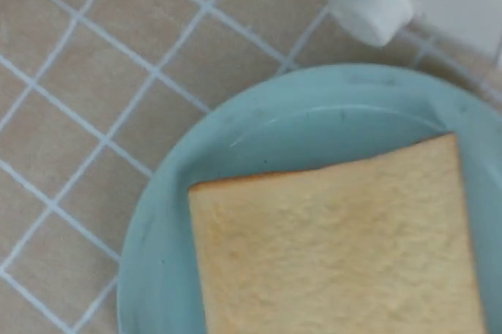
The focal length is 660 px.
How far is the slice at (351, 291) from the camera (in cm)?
24.9
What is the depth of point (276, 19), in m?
0.303
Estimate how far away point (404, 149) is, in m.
0.250
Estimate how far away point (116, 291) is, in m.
0.304
